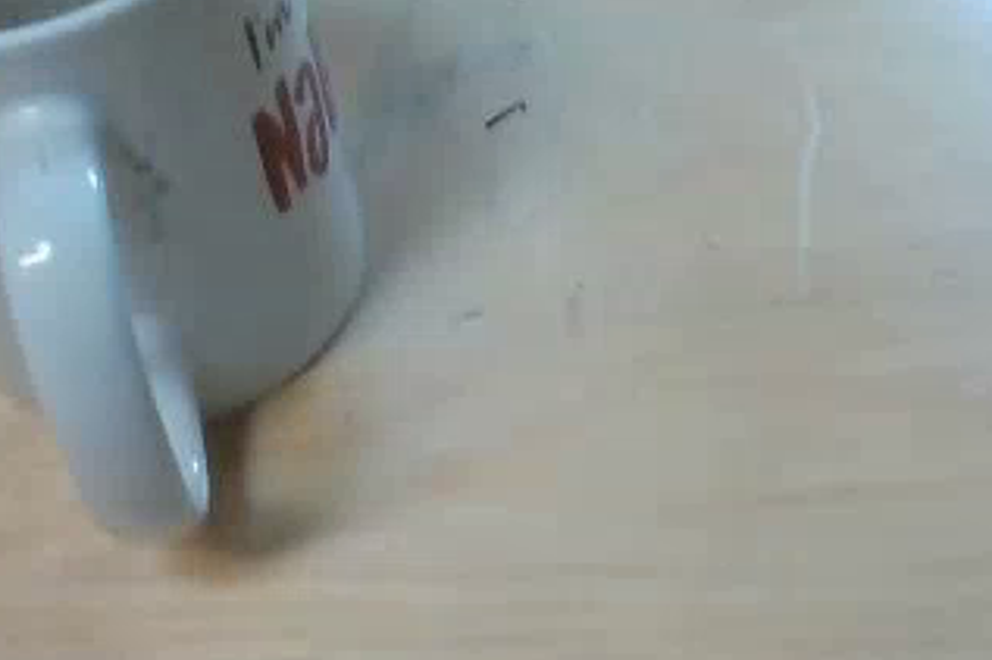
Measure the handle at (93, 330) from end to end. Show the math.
Real size: about 6.8 cm
Edges: (10, 108), (170, 533)
Size in pixels = sqrt((170 - 10)^2 + (533 - 108)^2) = 454 px
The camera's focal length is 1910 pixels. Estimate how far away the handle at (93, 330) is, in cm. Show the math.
Distance = focal length * real size / size in pixels = 1910 * 6.8 / 454 = 28.6 cm
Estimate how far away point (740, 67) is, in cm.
39.9
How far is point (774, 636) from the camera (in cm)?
32.8
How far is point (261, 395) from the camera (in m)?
0.359
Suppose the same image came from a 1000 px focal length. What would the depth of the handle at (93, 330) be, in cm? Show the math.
Distance = focal length * real size / size in pixels = 1000 * 6.8 / 454 = 15.0 cm
